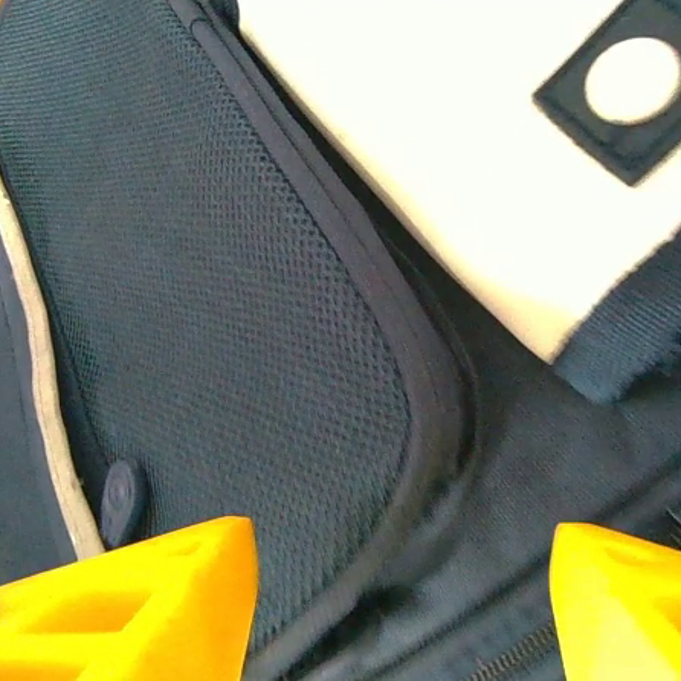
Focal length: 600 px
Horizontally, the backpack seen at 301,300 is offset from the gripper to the left.
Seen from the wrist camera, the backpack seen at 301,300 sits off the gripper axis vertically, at 24 millimetres up.
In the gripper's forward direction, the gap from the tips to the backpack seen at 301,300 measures 44 millimetres.
